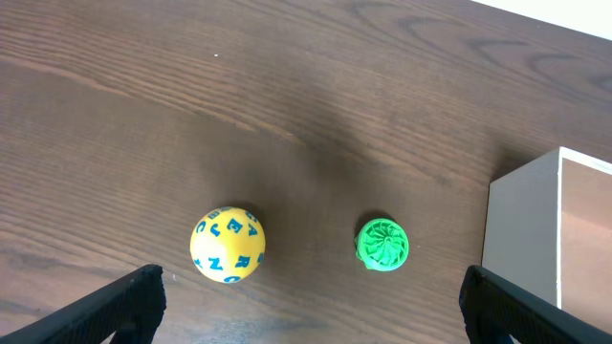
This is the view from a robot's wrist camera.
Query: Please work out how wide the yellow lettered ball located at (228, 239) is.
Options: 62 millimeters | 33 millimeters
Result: 62 millimeters
